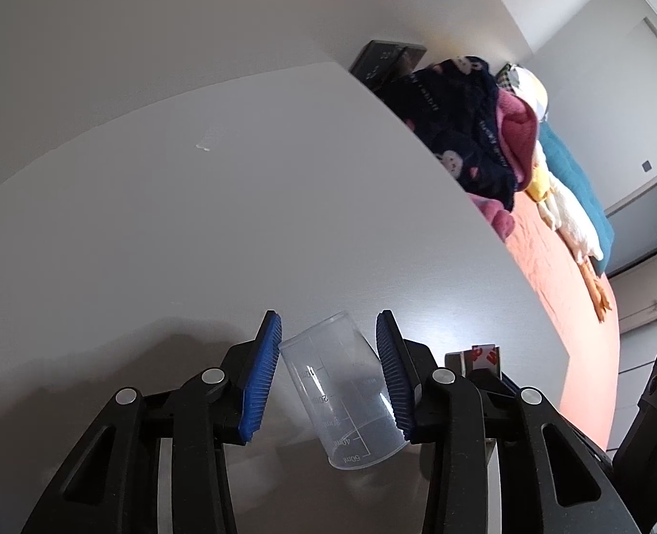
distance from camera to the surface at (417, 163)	271 millimeters
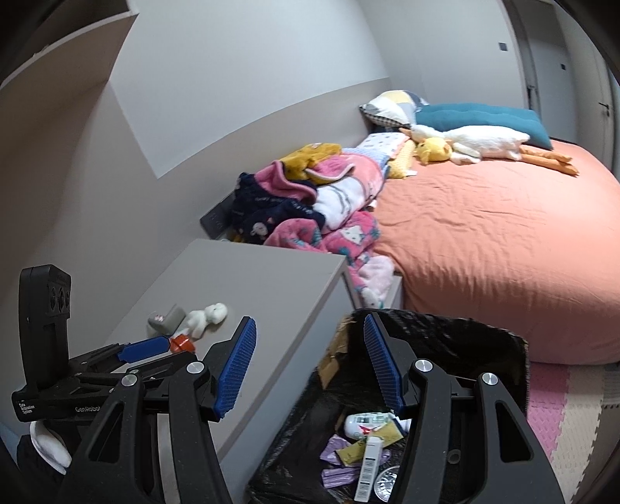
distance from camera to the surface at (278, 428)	286 millimeters
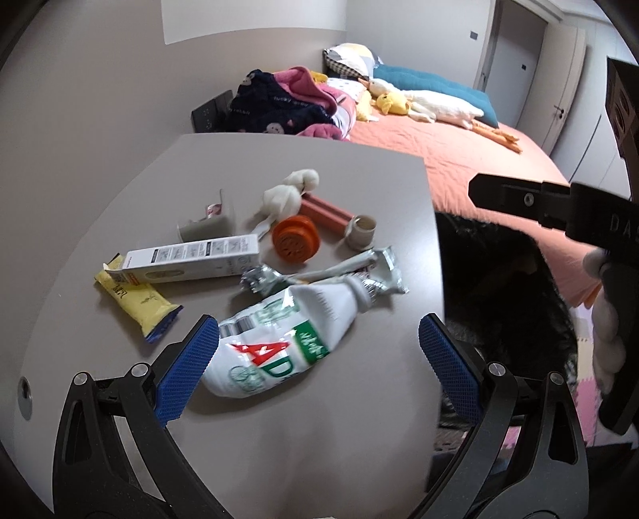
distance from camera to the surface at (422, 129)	1125 millimeters
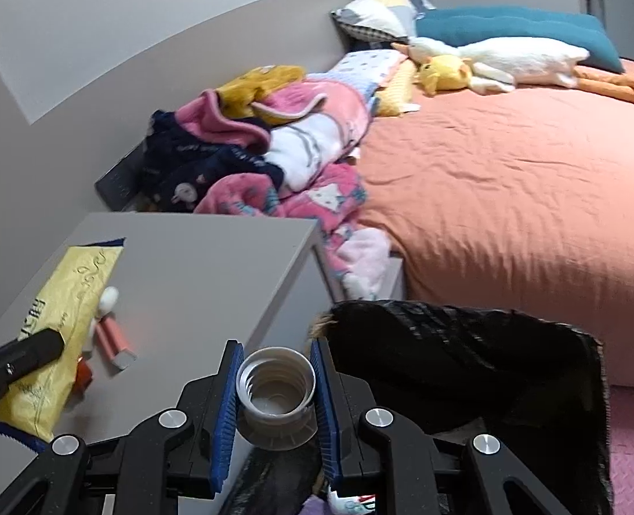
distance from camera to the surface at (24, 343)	131 millimeters
